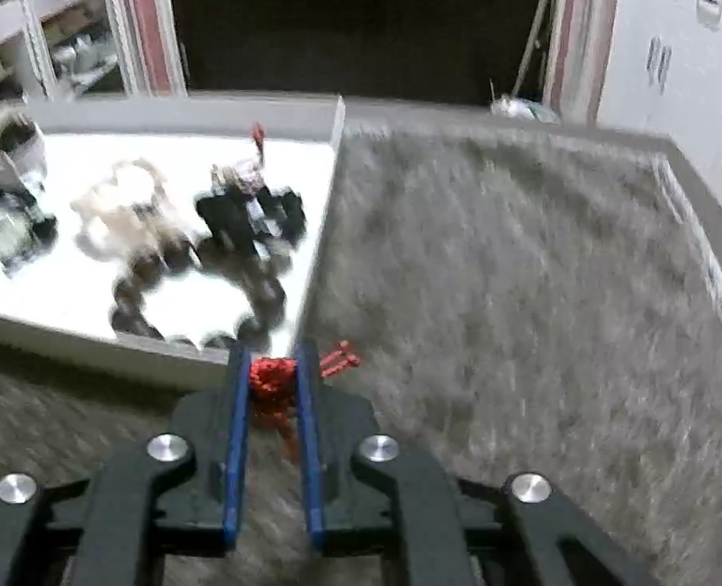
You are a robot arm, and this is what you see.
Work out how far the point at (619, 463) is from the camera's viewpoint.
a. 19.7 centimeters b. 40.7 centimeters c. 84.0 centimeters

a

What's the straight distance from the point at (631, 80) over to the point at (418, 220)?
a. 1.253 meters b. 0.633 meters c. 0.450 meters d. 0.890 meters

a

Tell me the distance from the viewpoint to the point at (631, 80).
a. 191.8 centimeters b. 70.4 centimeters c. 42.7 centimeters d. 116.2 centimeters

d

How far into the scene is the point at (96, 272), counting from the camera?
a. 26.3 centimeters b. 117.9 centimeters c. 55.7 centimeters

a

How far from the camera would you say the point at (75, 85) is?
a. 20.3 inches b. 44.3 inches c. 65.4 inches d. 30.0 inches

c

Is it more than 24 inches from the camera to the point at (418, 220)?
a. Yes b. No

b

